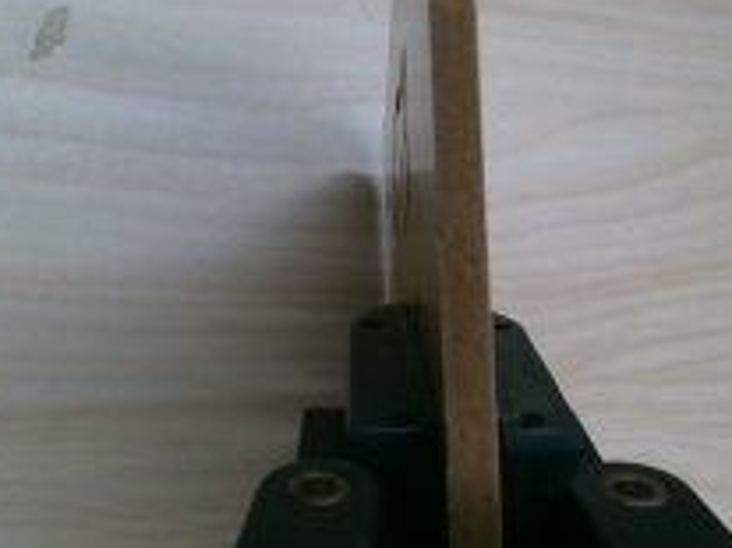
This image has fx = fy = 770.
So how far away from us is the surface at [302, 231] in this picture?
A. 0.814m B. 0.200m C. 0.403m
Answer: B.
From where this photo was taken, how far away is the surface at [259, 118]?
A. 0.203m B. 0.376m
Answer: A.
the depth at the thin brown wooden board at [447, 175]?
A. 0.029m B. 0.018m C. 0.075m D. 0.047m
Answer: C.
